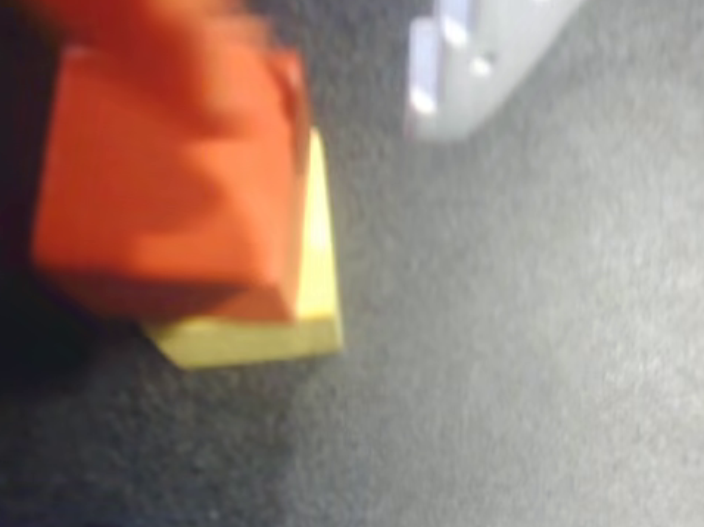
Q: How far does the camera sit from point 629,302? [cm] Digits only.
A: 18.0
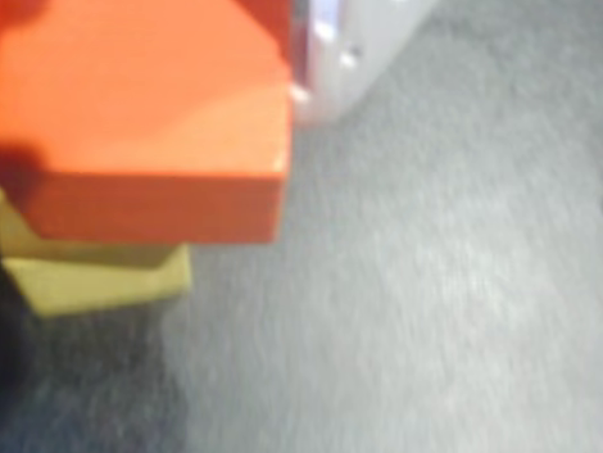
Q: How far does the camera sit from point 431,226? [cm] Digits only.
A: 17.7
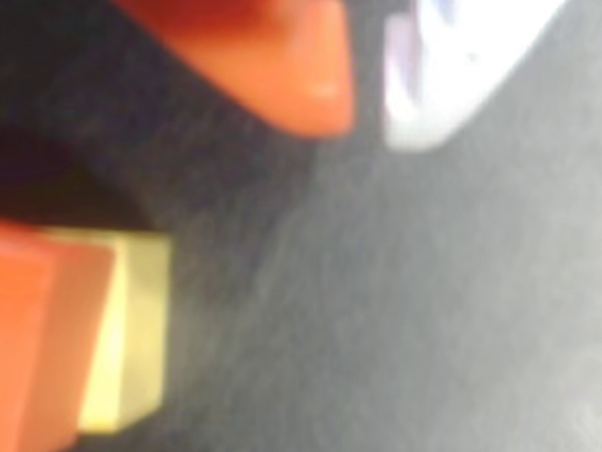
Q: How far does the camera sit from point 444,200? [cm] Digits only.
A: 19.2
